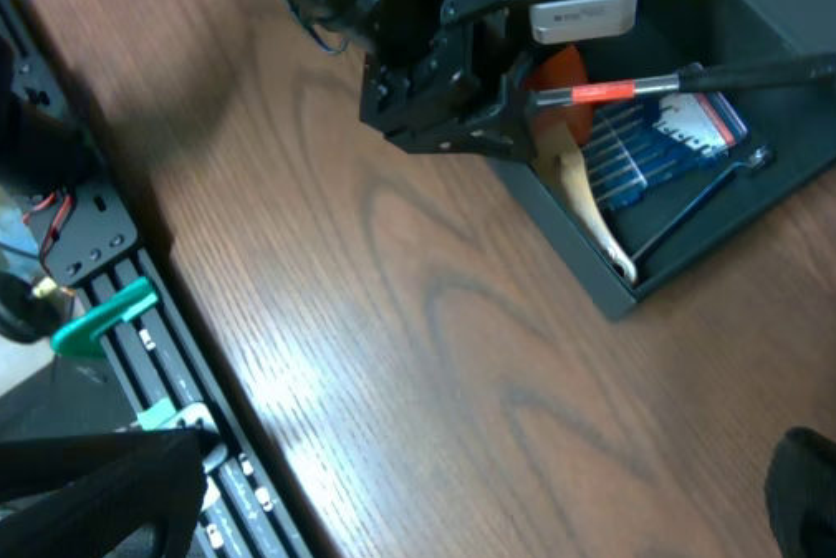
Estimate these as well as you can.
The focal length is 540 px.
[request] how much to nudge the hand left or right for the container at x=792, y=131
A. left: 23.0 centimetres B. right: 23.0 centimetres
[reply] B
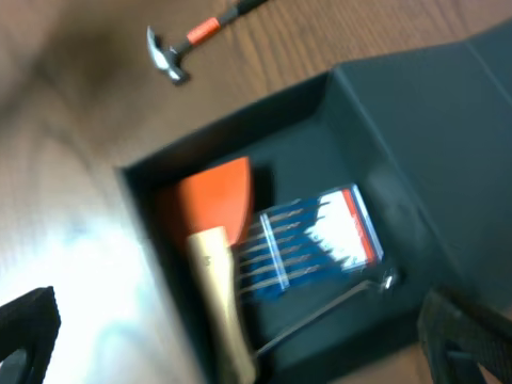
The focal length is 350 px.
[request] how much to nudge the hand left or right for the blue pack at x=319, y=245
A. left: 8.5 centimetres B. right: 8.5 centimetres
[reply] B
